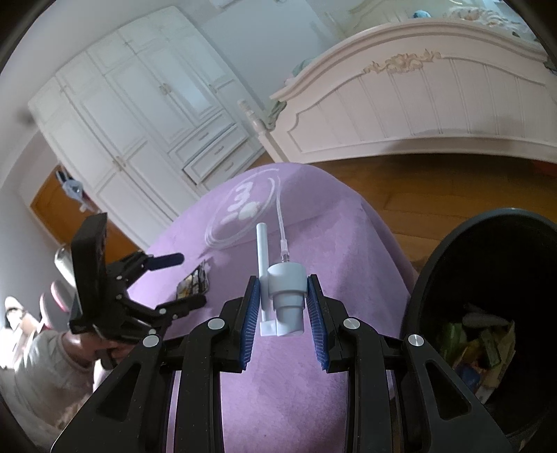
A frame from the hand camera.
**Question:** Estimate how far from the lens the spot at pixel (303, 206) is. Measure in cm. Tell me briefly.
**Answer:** Measured from the camera, the spot at pixel (303, 206) is 21.9 cm away.

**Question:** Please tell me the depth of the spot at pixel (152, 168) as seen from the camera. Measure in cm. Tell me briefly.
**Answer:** The spot at pixel (152, 168) is at a depth of 185.0 cm.

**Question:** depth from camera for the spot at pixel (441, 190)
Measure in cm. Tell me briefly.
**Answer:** The spot at pixel (441, 190) has a depth from the camera of 74.3 cm.

